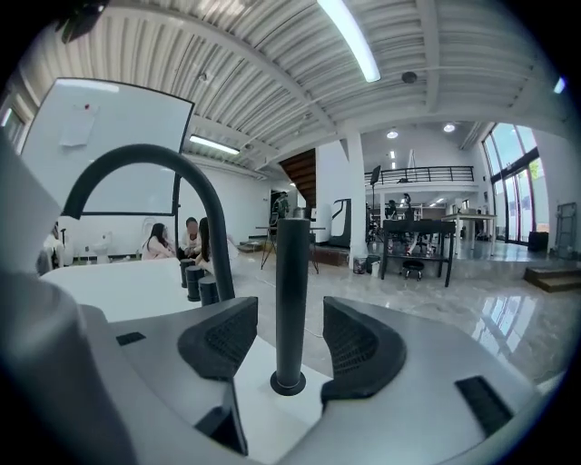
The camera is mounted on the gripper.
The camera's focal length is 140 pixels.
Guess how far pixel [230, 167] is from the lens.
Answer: 387.0 cm
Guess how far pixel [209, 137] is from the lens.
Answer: 271.0 cm
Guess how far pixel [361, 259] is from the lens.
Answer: 200.4 cm
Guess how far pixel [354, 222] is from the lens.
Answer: 227.7 cm
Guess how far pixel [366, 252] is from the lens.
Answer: 203.0 cm
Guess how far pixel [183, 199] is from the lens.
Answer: 326.0 cm
